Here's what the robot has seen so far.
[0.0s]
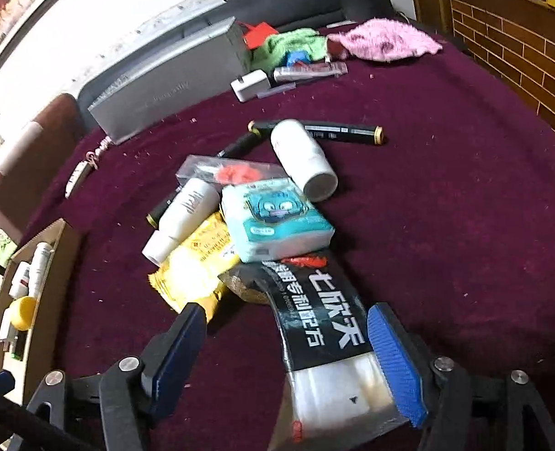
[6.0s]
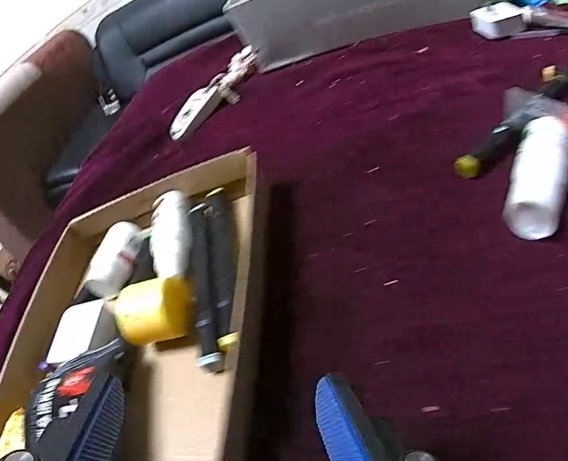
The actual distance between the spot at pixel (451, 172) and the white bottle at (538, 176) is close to 73 mm.
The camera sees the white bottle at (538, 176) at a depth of 199 mm.
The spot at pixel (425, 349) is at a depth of 192 mm.
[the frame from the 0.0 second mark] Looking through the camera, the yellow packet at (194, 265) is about 181 mm away.
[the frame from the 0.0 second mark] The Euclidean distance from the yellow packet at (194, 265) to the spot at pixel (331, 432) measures 133 mm.
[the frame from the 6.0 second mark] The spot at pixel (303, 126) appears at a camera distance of 374 mm.
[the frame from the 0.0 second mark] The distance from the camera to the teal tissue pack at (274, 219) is 173 mm.
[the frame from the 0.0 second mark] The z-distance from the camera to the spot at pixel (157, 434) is 141 mm.
